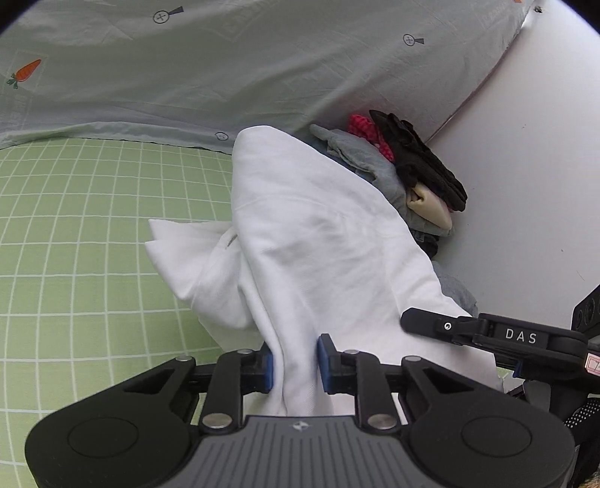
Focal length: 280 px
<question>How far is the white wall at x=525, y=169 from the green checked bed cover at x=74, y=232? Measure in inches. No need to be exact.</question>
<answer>33 inches.</answer>
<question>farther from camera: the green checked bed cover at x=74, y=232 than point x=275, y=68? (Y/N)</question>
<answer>N.</answer>
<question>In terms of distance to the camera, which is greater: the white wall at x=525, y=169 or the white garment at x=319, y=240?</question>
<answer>The white wall.</answer>
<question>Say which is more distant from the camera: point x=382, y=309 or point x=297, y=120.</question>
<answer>Point x=297, y=120.</answer>
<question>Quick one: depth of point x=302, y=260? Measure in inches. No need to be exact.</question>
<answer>6 inches.</answer>
